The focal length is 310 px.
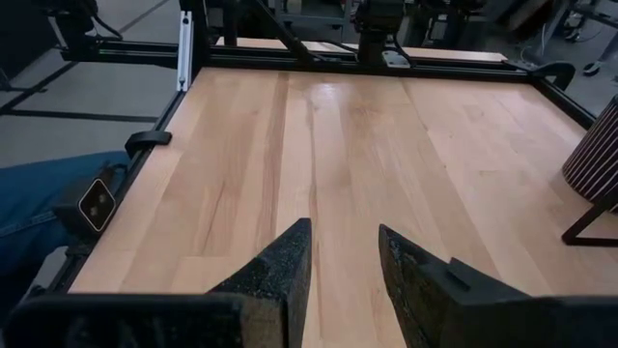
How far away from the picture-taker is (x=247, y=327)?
4.1 centimetres

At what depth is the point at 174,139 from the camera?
456 millimetres

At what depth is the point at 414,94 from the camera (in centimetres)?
60.7

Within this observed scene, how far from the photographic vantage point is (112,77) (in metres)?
2.35

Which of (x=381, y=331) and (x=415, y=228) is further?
(x=415, y=228)

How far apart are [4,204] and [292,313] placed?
1.931 ft

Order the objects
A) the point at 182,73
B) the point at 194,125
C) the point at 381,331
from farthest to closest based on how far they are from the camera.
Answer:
the point at 182,73 → the point at 194,125 → the point at 381,331

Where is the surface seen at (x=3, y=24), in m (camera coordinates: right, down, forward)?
(-2.232, -1.090, 2.261)

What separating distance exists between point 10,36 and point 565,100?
131.92 inches

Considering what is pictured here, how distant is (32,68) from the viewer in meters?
2.41

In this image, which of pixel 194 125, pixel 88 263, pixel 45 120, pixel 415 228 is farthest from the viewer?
pixel 45 120

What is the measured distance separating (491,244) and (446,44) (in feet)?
8.72

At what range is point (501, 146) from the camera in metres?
0.49

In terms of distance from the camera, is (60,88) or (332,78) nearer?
(332,78)

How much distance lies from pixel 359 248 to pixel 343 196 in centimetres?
7.7

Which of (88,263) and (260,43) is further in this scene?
(260,43)

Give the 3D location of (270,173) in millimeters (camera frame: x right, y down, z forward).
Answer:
(-53, -2, 415)

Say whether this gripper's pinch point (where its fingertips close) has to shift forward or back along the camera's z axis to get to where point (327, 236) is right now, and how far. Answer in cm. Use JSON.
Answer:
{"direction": "forward", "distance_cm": 23.5}

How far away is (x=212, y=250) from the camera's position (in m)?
0.32

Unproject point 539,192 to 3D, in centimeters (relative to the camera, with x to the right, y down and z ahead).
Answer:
(30.9, 2.4, 41.8)

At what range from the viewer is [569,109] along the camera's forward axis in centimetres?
58.3

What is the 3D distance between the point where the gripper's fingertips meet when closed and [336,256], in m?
0.23

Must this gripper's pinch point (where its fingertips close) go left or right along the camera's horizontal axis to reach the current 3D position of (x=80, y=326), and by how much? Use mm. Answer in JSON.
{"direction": "left", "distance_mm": 38}

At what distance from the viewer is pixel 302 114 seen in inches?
20.82

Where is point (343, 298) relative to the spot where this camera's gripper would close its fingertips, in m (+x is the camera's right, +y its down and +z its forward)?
(0.020, 0.097, 0.183)

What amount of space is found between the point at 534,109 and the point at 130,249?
0.70 meters

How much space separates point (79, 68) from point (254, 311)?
3114 mm
